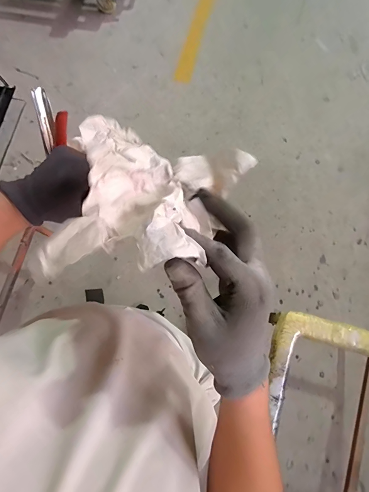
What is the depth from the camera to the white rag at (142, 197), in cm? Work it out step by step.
Edges: (32, 275), (254, 157)
Real size parallel to the image plane ≈ 20.5 cm
Size in pixels = √((254 - 32)² + (275 - 157)²) = 251 px
Focal length ≈ 300 px
Depth = focal length · real size / size in pixels = 300 · 20.5 / 251 = 24.5 cm
